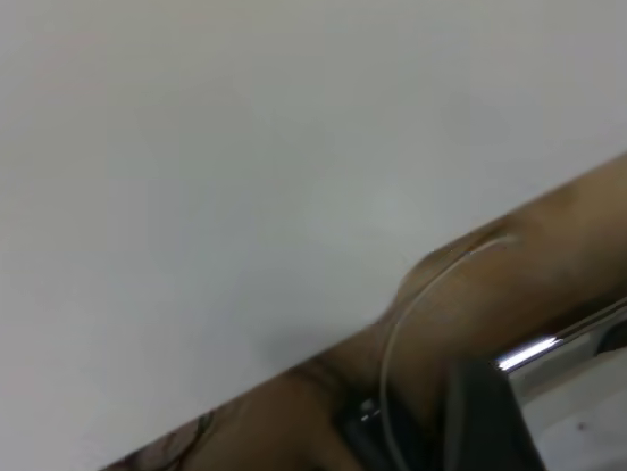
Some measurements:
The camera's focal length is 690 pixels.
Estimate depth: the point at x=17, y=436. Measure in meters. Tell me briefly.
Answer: The depth of the point at x=17, y=436 is 0.50 m.
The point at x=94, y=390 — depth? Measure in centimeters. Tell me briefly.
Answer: From the lens, the point at x=94, y=390 is about 50 cm away.
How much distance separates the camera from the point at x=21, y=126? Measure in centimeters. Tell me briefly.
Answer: The distance between the lens and the point at x=21, y=126 is 51 cm.
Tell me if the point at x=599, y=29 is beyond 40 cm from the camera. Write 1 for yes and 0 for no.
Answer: 1
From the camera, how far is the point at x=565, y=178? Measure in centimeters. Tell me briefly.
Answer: The point at x=565, y=178 sits 49 cm from the camera.
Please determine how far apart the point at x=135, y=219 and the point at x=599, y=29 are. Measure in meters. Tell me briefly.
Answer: The point at x=599, y=29 lies at a distance from the point at x=135, y=219 of about 0.36 m.
